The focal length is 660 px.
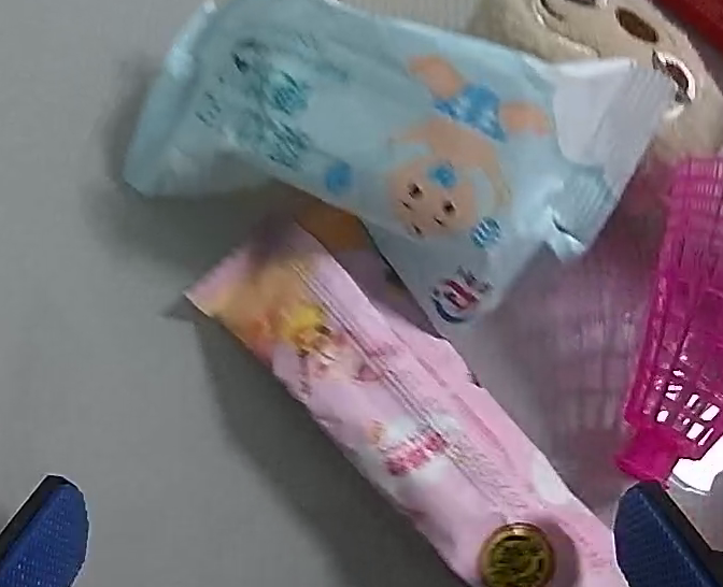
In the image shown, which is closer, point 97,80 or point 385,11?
point 97,80

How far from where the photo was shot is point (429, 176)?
123mm

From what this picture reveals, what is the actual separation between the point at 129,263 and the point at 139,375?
0.03m

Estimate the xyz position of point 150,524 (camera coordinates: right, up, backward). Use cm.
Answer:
(-4.6, -5.0, -13.3)

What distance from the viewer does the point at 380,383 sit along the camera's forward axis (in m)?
0.13

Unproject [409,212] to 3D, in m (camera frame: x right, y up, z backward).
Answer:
(0.009, 0.016, -0.125)

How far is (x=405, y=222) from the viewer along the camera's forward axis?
0.13 m

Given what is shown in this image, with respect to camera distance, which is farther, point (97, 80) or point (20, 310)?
point (97, 80)

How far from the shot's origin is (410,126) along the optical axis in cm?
12.2

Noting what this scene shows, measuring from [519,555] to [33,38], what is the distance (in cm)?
19.8

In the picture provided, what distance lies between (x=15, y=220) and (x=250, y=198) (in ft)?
0.21

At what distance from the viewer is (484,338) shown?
0.518 feet

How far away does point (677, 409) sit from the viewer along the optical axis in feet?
0.43

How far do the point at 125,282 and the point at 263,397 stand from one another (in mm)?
44

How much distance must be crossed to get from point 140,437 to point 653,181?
132 mm

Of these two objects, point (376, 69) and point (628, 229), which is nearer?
point (376, 69)

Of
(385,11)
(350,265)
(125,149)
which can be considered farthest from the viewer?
(385,11)

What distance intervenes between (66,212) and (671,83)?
0.15 metres

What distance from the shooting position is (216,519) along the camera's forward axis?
13.5cm

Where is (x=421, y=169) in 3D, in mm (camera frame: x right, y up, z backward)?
(11, 23, -123)

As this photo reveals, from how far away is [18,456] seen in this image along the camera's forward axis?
5.29 inches

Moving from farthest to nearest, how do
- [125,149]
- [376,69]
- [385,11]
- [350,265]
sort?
[385,11], [125,149], [350,265], [376,69]

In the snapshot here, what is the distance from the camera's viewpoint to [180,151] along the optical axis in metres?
0.14
